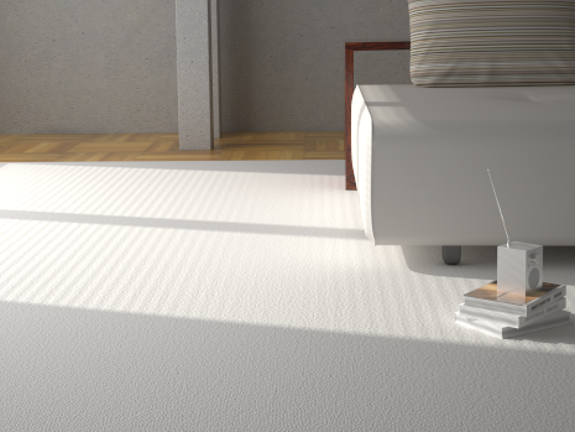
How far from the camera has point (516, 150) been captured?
12.2 feet

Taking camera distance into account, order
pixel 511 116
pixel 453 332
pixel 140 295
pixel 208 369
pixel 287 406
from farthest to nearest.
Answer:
1. pixel 511 116
2. pixel 140 295
3. pixel 453 332
4. pixel 208 369
5. pixel 287 406

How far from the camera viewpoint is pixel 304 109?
25.3 feet

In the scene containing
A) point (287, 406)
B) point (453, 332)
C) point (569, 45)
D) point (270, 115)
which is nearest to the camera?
point (287, 406)

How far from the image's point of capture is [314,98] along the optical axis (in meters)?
7.68

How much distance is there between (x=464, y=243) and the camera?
12.5ft

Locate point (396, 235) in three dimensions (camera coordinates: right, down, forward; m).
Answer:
(0.37, 0.07, 3.78)

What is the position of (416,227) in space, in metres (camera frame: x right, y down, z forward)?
(0.43, 0.04, 3.77)

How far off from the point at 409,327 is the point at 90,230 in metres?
1.76

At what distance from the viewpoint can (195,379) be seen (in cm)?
275

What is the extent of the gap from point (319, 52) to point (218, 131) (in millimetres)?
924

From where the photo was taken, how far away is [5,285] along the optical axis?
3.64 metres

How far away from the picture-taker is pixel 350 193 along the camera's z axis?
5279 mm

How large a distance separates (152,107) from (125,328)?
473 centimetres

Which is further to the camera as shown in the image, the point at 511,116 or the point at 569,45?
the point at 569,45

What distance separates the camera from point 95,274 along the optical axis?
378 cm

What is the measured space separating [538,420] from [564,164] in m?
1.41

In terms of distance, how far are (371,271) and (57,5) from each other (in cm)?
458

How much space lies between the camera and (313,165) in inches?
243

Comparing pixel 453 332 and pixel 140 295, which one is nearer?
pixel 453 332

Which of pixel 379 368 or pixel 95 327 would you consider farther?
pixel 95 327

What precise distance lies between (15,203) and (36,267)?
51.7 inches

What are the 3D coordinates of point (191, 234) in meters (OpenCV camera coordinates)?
(-0.39, 0.07, 4.40)
